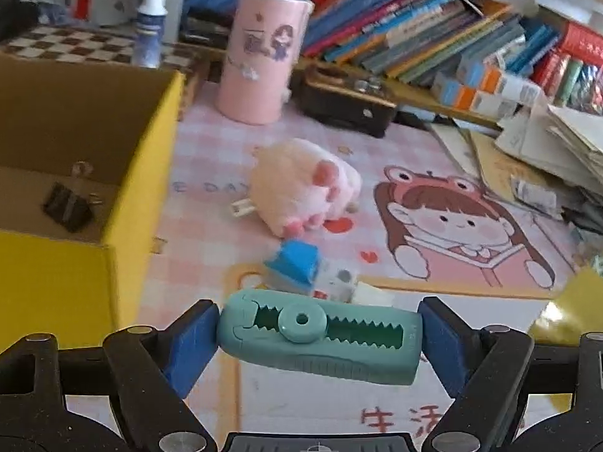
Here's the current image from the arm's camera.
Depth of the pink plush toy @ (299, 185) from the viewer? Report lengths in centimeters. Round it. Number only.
37
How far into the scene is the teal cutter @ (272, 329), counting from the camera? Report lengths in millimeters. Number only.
125
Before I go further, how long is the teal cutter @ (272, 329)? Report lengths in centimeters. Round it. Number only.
6
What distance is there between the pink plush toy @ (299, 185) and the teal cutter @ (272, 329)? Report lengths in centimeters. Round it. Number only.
25
